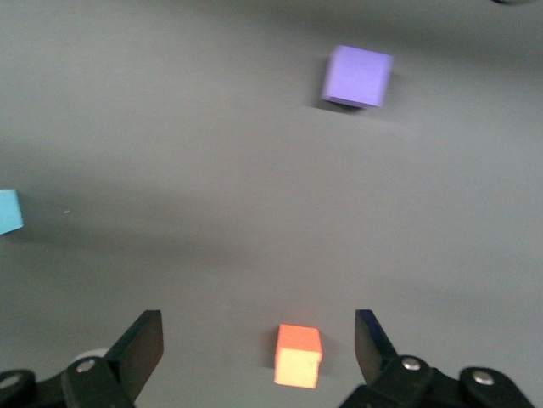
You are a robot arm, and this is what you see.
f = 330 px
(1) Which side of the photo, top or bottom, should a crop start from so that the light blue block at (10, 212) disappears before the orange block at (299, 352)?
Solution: top
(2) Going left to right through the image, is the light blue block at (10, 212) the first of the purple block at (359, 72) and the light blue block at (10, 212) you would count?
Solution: yes
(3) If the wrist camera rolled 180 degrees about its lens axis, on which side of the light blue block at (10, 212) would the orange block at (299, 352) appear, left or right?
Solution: left
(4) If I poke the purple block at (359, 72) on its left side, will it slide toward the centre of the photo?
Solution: no
